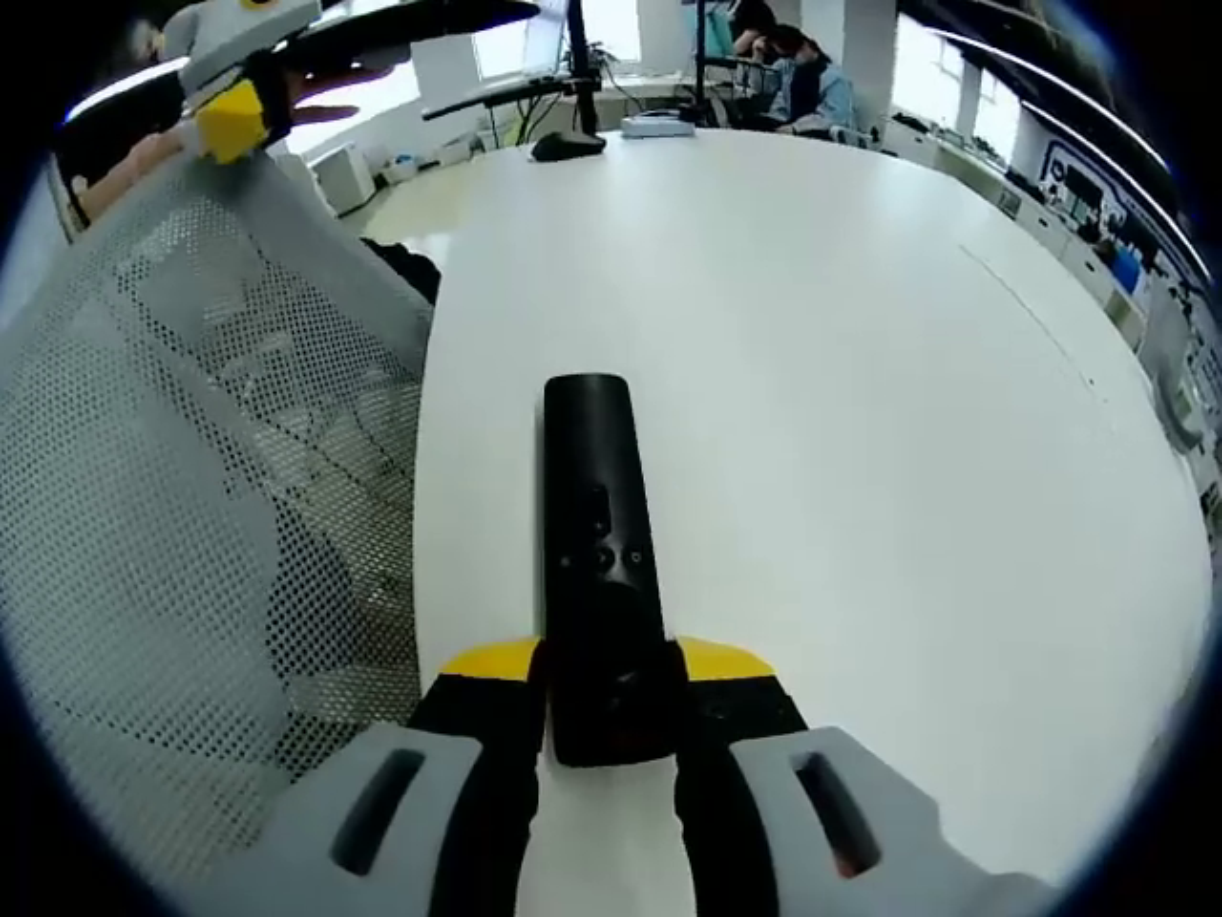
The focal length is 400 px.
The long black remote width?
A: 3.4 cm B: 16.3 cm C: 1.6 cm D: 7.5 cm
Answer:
A
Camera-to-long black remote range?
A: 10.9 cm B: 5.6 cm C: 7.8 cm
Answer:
A
